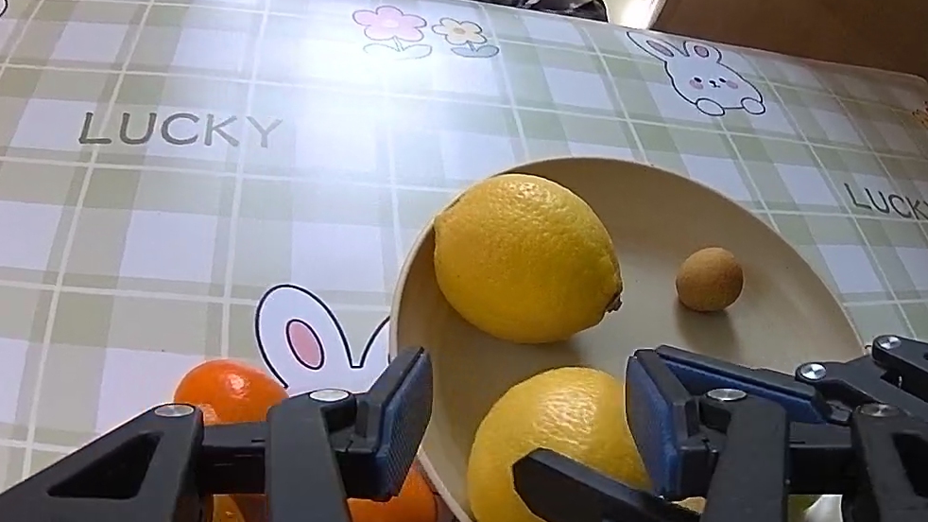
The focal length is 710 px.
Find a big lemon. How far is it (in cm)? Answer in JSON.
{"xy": [525, 260], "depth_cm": 22.2}
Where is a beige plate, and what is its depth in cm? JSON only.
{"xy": [787, 320], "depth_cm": 28.7}
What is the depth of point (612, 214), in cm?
29.8
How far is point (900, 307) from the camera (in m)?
0.34
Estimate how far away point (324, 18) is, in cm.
35.8
